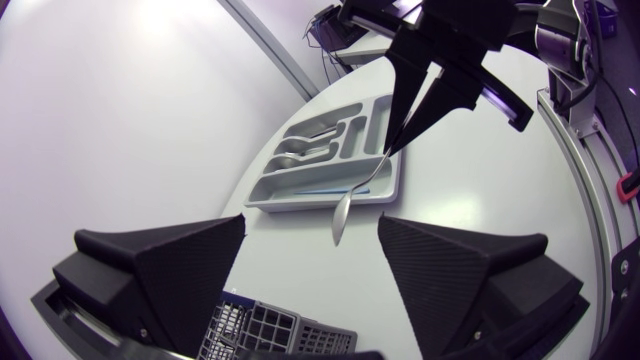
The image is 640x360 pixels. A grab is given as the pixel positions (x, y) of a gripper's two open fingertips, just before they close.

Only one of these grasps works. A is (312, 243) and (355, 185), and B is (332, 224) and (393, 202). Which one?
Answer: B

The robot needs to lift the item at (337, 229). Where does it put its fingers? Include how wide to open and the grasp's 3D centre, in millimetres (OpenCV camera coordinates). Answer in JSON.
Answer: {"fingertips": [[327, 260], [380, 198]], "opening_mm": 64, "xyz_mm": [35, 51, 168]}

